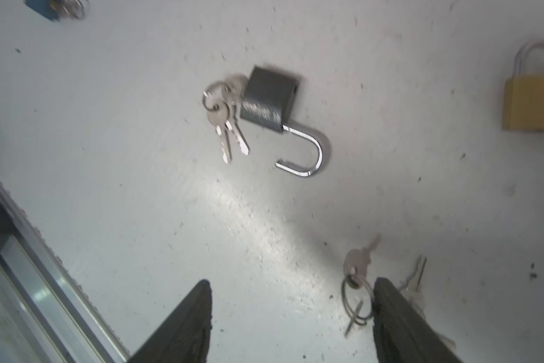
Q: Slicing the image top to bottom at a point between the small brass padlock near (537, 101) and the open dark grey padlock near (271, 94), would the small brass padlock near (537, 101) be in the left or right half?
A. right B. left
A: A
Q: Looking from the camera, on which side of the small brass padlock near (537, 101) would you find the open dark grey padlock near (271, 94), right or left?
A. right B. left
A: B
